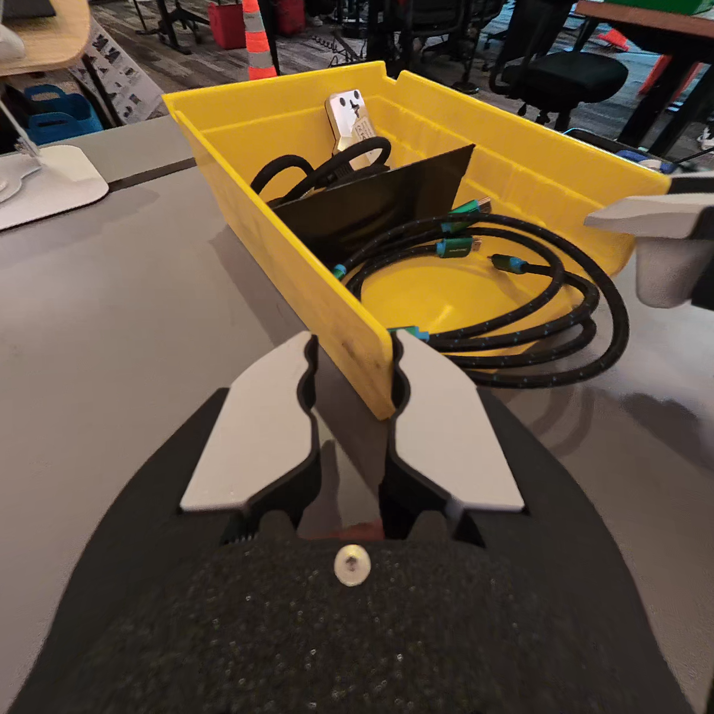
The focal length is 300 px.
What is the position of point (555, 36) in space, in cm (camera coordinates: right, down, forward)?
(101.4, -163.5, 152.9)

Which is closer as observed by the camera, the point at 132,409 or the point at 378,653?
the point at 378,653

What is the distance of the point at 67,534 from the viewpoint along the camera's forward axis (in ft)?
0.508

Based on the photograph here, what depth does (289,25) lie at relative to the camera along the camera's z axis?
11.488ft

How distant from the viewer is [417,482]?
0.067 m

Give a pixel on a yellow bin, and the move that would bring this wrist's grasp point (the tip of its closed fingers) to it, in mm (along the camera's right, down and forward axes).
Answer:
[541,174], offset (138, -126, 79)

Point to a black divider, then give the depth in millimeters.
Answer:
(386, 193), 235 millimeters

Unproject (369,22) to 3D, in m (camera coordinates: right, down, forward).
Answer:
(0.108, -2.809, 2.513)

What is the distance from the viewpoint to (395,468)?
0.070m

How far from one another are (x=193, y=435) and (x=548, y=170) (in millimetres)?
277

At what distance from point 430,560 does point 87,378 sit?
0.828 ft

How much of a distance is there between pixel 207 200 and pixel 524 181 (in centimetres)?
31.6

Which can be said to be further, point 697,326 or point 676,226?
point 697,326

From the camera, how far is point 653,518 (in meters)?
0.166

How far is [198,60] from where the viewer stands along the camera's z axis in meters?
2.895

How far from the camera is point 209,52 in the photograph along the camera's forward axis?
304.8 cm

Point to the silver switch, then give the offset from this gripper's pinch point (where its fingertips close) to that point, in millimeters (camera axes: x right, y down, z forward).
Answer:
[349, 116], offset (-6, -218, 140)

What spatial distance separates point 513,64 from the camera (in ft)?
4.746

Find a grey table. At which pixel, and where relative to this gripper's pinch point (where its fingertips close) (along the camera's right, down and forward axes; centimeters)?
(116, 309), offset (-19.3, -2.9, 9.8)

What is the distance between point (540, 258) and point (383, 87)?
232mm

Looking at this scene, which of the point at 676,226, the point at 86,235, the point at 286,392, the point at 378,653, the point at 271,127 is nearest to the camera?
the point at 378,653
